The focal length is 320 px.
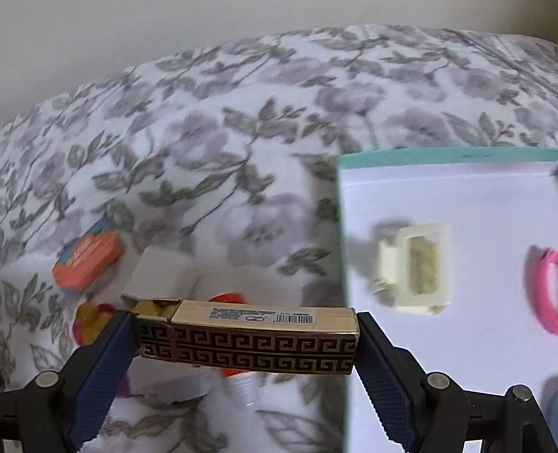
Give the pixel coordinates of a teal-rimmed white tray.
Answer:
(344,276)

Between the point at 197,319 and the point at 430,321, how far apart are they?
5.92 inches

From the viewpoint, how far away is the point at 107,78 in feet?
1.338

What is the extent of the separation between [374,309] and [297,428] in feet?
0.288

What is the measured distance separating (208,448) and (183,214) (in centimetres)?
18.0

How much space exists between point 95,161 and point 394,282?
31.5 centimetres

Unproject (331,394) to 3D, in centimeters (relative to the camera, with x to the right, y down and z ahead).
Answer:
(3.4, 10.1, 17.6)

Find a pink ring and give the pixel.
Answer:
[555,294]

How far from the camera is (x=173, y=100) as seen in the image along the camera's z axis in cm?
33.7

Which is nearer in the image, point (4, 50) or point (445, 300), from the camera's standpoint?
point (445, 300)

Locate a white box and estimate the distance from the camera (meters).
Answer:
(159,270), 0.204 meters

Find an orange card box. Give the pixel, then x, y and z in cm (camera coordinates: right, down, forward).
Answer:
(89,258), at (-15.2, 2.6, 22.8)

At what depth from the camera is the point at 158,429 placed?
175 millimetres

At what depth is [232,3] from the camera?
344 mm

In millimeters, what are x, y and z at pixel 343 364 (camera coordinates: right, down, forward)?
(23, 47, 103)

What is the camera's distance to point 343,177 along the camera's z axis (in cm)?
23.4

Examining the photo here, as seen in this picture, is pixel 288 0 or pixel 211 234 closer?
pixel 211 234

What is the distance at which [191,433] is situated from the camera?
0.566ft

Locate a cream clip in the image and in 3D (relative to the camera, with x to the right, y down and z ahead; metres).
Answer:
(416, 266), at (0.082, 0.023, 0.178)

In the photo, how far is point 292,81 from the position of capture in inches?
12.32

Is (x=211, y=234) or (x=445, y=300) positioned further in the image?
(x=211, y=234)

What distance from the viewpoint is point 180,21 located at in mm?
360
